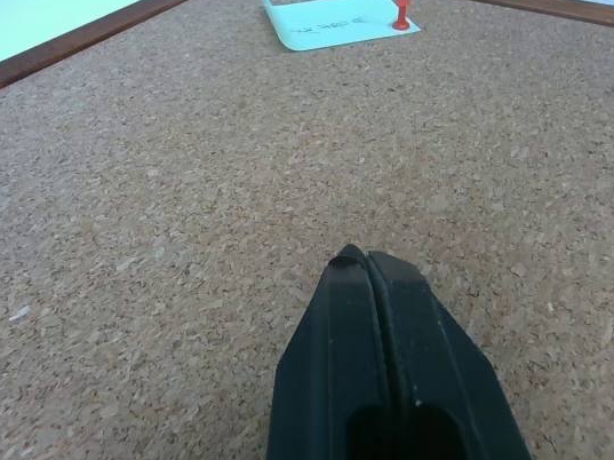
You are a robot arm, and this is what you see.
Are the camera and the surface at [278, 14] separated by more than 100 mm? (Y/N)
Y.
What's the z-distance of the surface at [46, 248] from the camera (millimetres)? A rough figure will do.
Around 125 mm.
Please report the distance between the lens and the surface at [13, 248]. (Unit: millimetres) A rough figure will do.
Around 126 mm.
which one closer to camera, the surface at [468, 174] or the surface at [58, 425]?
The surface at [58, 425].
